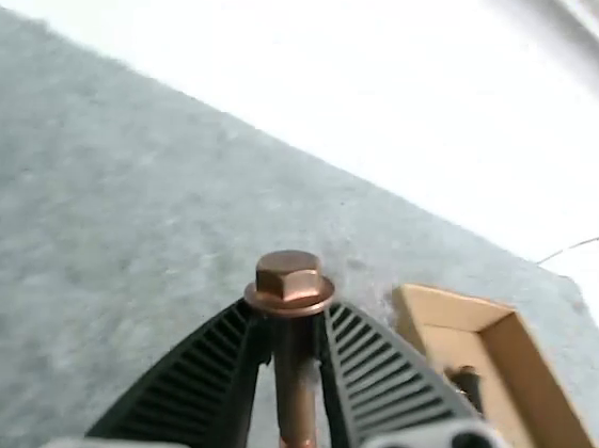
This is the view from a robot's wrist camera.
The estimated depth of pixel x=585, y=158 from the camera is 53.9 cm.
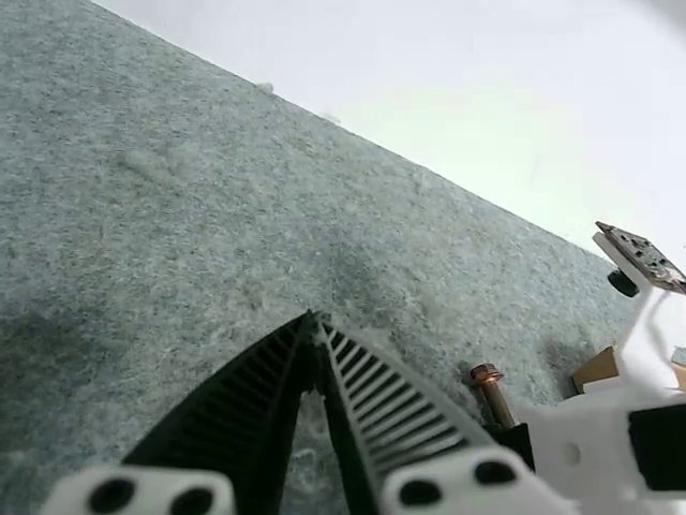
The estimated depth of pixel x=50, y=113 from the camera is 27.4 cm.
